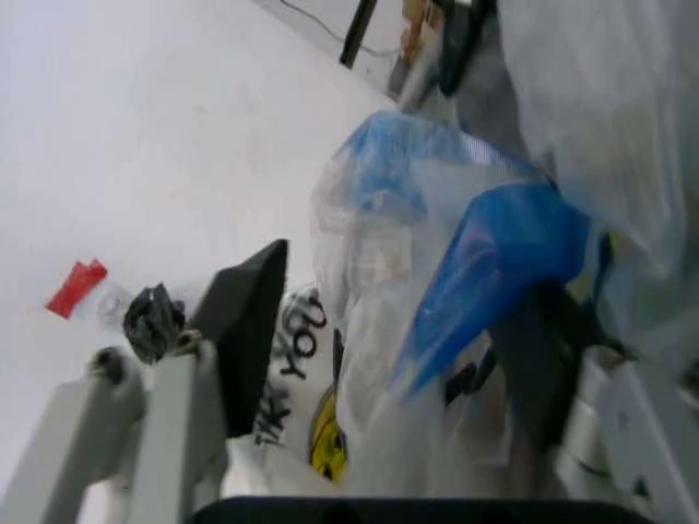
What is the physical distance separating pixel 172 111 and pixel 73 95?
12.4 centimetres

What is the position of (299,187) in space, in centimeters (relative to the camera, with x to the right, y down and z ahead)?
(-7.8, -9.0, 55.4)

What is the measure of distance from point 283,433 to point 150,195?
0.29 metres

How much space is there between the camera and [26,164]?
43.1 centimetres

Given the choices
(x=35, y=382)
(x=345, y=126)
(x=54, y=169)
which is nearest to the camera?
(x=35, y=382)

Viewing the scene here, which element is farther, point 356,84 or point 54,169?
point 356,84

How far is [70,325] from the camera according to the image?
0.38 m

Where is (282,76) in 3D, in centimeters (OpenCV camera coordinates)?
(-12.0, -25.0, 63.2)

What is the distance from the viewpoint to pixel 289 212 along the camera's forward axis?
1.743ft

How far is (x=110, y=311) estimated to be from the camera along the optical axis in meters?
0.40

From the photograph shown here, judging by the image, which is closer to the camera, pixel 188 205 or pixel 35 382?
pixel 35 382

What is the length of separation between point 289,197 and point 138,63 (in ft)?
0.92

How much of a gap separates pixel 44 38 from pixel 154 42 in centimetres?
14.1

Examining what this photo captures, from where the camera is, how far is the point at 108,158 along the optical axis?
468mm

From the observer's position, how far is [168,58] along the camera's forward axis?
563 mm

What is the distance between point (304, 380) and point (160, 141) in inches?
13.09

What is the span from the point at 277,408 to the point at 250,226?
19.6cm

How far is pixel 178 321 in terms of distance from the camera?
0.39m

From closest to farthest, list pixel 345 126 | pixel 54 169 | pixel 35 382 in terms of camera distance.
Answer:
pixel 35 382 → pixel 54 169 → pixel 345 126

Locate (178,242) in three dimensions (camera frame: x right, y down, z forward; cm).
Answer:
(-22.2, -2.0, 45.8)

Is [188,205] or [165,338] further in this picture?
[188,205]

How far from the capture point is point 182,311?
40.7cm

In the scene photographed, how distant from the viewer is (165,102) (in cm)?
53.1
